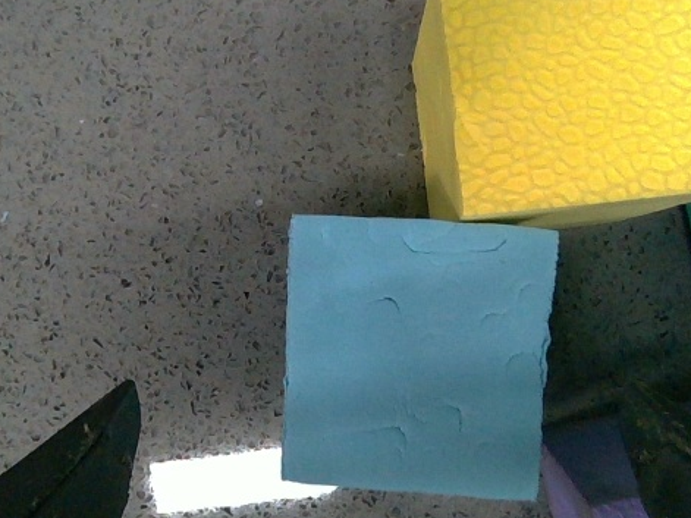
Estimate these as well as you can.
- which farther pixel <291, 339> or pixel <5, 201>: pixel <5, 201>
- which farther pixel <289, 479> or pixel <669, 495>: pixel <289, 479>
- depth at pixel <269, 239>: 180 mm
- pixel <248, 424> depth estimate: 177 mm
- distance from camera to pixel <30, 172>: 183 mm
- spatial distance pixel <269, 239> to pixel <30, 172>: 81 mm
